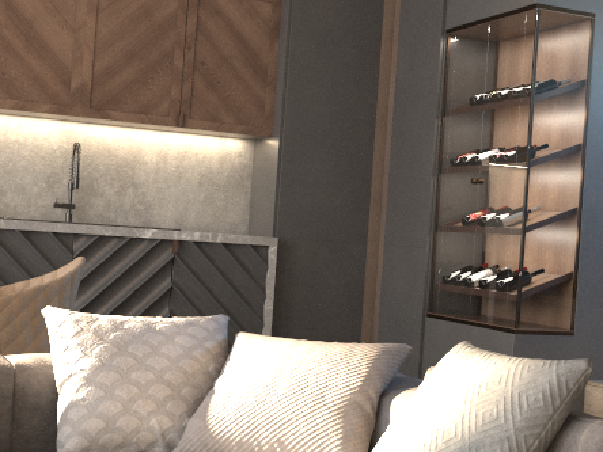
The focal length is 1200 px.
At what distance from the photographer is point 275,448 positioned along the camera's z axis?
119 inches

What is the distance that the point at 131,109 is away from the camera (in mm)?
7024

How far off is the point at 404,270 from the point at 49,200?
2.11 meters

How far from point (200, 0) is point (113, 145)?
3.32 ft

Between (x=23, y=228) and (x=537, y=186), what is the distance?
8.97 ft

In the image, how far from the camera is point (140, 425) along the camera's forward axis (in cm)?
313

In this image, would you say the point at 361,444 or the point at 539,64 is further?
the point at 539,64

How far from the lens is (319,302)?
7.25 metres

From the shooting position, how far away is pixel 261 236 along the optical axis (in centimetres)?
703

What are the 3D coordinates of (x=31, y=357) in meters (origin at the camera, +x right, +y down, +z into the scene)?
(-0.72, 0.36, 3.38)

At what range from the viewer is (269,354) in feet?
10.6

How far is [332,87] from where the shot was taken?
726 cm

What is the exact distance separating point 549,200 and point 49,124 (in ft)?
9.99

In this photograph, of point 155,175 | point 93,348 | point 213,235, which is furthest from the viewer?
point 155,175

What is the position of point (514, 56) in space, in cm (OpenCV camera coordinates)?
(107, -86, 600)

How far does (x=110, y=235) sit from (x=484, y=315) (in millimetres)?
2110

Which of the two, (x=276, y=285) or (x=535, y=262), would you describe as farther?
(x=276, y=285)

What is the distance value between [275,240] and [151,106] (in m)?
1.05

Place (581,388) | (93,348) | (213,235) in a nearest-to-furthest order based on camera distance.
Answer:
(581,388)
(93,348)
(213,235)

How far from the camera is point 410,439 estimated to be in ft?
7.60

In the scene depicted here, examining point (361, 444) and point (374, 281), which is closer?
point (361, 444)

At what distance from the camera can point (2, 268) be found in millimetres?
6597

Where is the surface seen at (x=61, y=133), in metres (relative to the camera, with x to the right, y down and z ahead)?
(-1.39, -0.54, 7.24)
